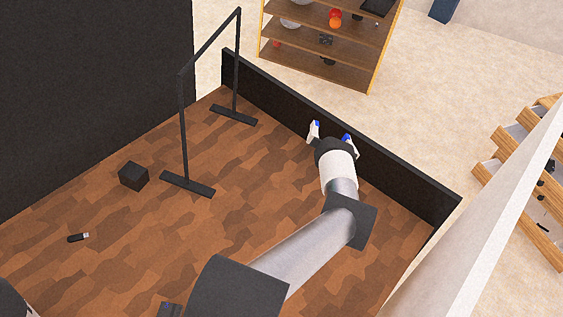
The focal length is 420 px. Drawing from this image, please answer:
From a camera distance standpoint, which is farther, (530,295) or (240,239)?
(530,295)

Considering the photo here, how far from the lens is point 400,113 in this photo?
2.466 m

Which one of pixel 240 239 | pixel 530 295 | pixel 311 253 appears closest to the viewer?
pixel 311 253

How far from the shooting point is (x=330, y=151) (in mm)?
755

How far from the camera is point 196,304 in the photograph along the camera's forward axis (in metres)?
0.379

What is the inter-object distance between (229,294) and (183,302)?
0.635m

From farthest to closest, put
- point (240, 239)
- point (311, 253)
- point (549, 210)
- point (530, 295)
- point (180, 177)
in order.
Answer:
1. point (549, 210)
2. point (530, 295)
3. point (180, 177)
4. point (240, 239)
5. point (311, 253)

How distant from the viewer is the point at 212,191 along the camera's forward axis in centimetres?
114.3

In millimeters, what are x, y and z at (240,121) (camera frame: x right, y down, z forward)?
(-130, -120, 1335)

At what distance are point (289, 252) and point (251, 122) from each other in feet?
2.917

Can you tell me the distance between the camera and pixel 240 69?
52.69 inches

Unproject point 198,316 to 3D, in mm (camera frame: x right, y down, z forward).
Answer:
(-76, 144, 380)

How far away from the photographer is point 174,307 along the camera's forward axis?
36.21 inches

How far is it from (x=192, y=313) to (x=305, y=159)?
918 mm

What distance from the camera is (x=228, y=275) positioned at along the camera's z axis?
0.391 meters

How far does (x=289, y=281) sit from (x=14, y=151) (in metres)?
1.015

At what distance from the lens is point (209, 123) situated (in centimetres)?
132.0

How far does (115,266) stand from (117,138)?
570mm

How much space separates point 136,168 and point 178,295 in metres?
0.360

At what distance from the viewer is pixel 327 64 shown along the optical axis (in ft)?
8.701

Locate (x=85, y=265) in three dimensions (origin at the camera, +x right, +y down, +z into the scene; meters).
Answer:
(-0.462, 0.251, 0.981)

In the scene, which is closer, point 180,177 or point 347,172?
point 347,172
